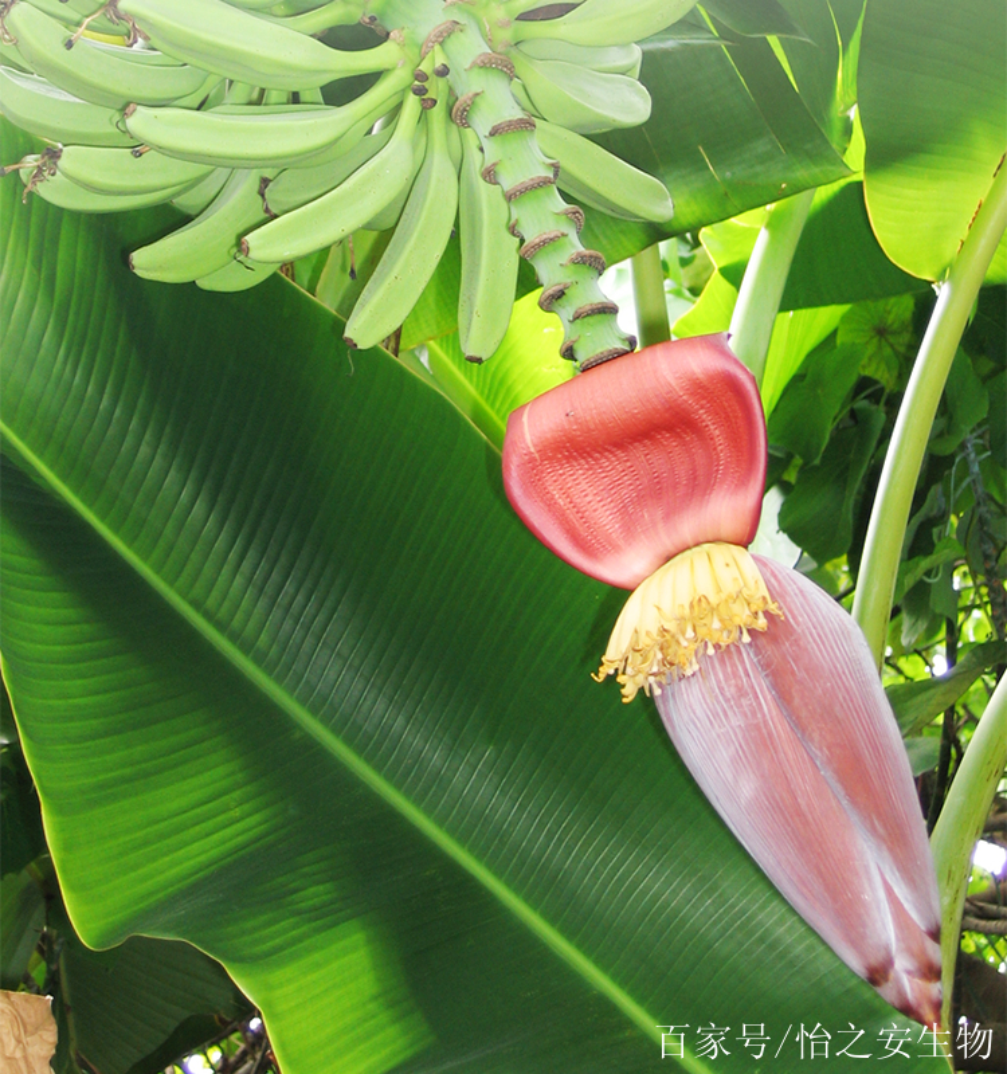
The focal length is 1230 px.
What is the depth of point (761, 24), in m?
0.801
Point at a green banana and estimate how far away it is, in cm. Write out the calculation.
Location: (259, 128)
Endpoints: (136, 138), (407, 85)
Apparent size = sqrt((407 - 136)**2 + (138 - 85)**2) = 276 px
True size ~ 13.0 cm
Depth = focal length * true size / apparent size = 1230 * 13.0 / 276 = 57.9 cm
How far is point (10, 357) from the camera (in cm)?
71.5
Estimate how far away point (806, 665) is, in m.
0.551
